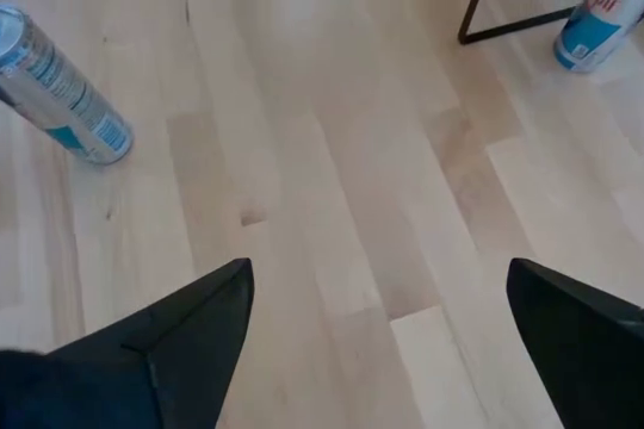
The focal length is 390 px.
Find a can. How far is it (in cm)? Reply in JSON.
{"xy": [22, 69], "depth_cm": 24.7}
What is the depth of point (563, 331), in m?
0.085
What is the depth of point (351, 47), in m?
0.406
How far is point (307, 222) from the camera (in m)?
0.342
